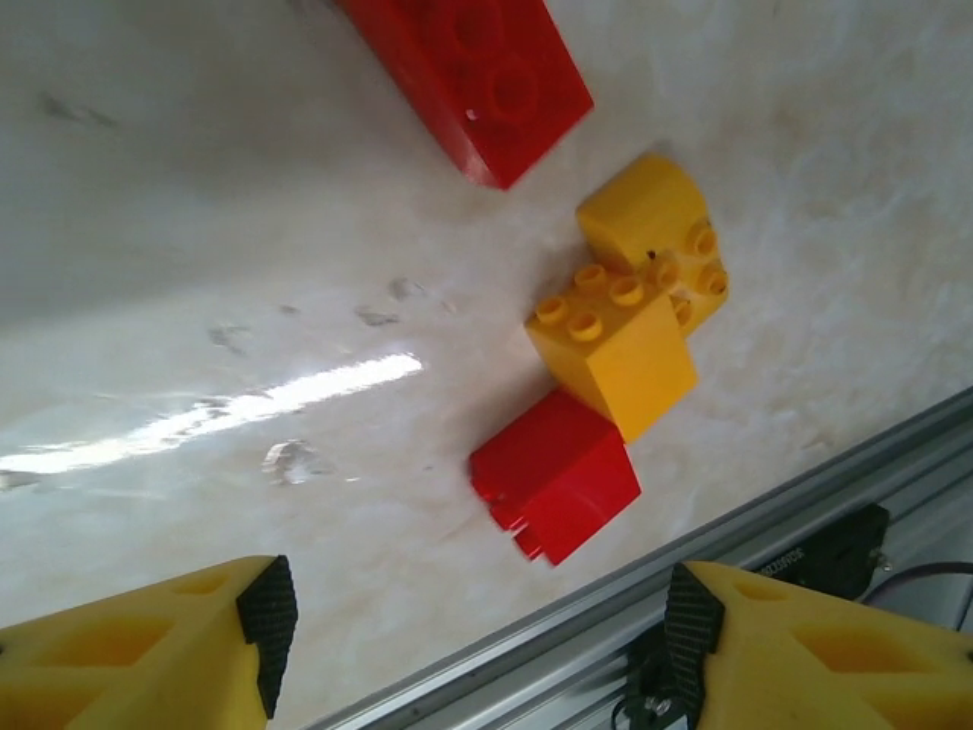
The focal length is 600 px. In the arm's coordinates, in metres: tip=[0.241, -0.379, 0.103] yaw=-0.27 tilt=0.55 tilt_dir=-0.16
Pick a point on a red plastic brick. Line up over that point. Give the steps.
Red plastic brick: at (484, 69)
Spot straight below the gripper: (317, 392)
Error right in the picture ≈ 0.037 m
Error up in the picture ≈ 0.078 m
Picture right, in the arm's axes = (cos(yaw), sin(yaw)) = (cos(-0.27), sin(-0.27)) = (0.964, -0.267)
Picture up, in the arm's axes = (-sin(yaw), cos(yaw)) = (0.267, 0.964)
Move = error right * picture right + error up * picture up = 0.037 * (0.964, -0.267) + 0.078 * (0.267, 0.964) = (0.056, 0.065) m
Goal = tip + move = (0.241, -0.379) + (0.056, 0.065) = (0.297, -0.314) m
Length of the move = sqrt(0.056^2 + 0.065^2) = 0.086 m
Lined up before moving (within 0.02 m)? 0.086 >= 0.02, so no
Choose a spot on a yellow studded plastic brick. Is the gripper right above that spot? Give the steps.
Yellow studded plastic brick: at (605, 335)
Spot straight below the gripper: (317, 392)
Error right in the picture ≈ 0.071 m
Error up in the picture ≈ 0.012 m
Picture right, in the arm's axes = (cos(yaw), sin(yaw)) = (cos(-0.27), sin(-0.27)) = (0.964, -0.267)
Picture up, in the arm's axes = (-sin(yaw), cos(yaw)) = (0.267, 0.964)
Move = error right * picture right + error up * picture up = 0.071 * (0.964, -0.267) + 0.012 * (0.267, 0.964) = (0.072, -0.007) m
Goal = tip + move = (0.241, -0.379) + (0.072, -0.007) = (0.313, -0.386) m
Length of the move = sqrt(0.072^2 + (-0.007)^2) = 0.072 m
Lined up (within 0.02 m)? 0.072 >= 0.02, so no
